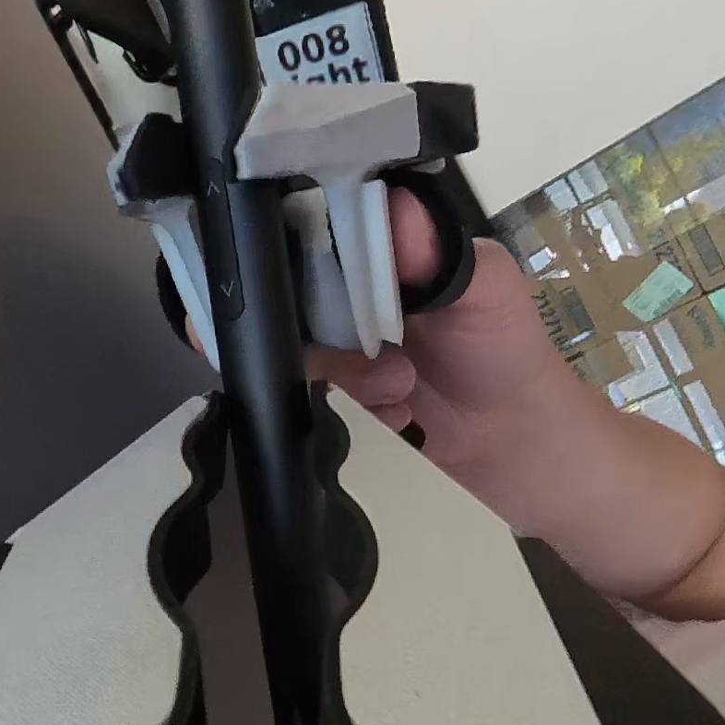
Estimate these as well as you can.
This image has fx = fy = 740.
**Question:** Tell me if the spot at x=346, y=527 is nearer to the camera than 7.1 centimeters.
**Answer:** No.

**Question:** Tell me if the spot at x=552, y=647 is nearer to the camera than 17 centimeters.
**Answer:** Yes.

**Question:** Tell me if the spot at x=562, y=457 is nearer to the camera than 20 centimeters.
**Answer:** No.

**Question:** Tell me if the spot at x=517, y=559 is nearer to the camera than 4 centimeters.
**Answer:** No.

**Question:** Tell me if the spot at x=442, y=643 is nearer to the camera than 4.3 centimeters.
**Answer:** No.

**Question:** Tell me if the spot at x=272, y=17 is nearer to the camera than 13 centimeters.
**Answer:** No.

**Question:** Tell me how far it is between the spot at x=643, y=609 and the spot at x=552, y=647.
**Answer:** 36.2 centimeters.

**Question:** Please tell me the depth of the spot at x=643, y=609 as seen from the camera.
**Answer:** 40.1 centimeters.

